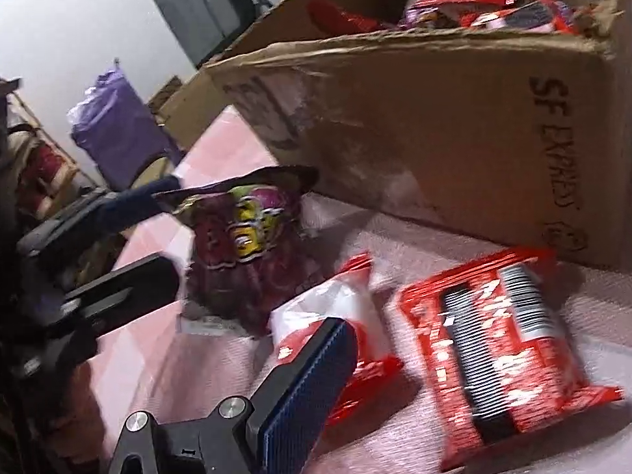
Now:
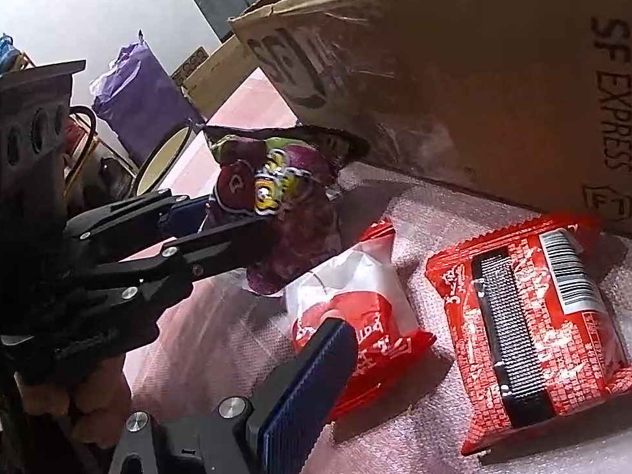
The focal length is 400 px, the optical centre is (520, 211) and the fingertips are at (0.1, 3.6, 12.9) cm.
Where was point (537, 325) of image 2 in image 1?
[499, 352]
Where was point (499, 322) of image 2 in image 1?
[465, 350]
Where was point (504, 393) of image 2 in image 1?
[473, 413]
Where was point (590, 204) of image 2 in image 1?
[546, 238]
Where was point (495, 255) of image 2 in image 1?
[459, 289]
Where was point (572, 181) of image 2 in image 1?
[528, 218]
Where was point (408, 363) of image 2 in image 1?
[379, 386]
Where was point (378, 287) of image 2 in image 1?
[355, 315]
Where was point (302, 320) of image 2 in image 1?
[285, 344]
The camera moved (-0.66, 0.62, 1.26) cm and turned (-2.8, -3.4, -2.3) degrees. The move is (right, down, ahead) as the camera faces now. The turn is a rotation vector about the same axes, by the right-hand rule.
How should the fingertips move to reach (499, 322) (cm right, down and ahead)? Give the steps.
In image 1: (465, 350)
Lens distortion: too large to triangulate
Depth by eye ≈ 12.5 cm
Right of the camera = (x - centre x) * depth / focal length = (499 - 520) * 12.5 / 400 = -0.7 cm
Down from the camera = (y - centre y) * depth / focal length = (322 - 211) * 12.5 / 400 = 3.5 cm
Offset = (right, down, depth) - fingertips = (-0.7, 3.5, 12.5) - (0.1, 3.6, 12.9) = (-0.8, -0.1, -0.4) cm
Is that point where the fingertips would close? yes
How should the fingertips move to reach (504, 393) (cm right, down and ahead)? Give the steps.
In image 1: (473, 413)
Lens distortion: too large to triangulate
Depth by eye ≈ 11.2 cm
Right of the camera ≈ -0.5 cm
Down from the camera ≈ 5.5 cm
Offset = (right, down, depth) - fingertips = (-0.5, 5.5, 11.2) - (0.1, 3.6, 12.9) = (-0.6, 1.9, -1.7) cm
Is that point where the fingertips would close? maybe
